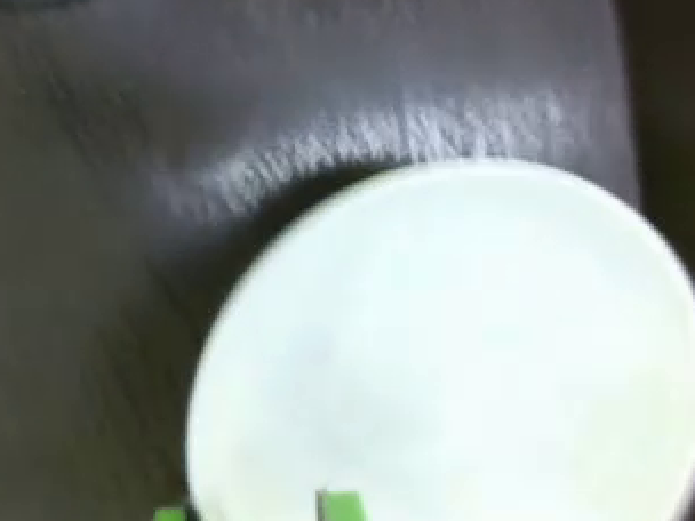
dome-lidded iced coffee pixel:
not in view
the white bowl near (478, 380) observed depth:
18.1 centimeters
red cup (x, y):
not in view
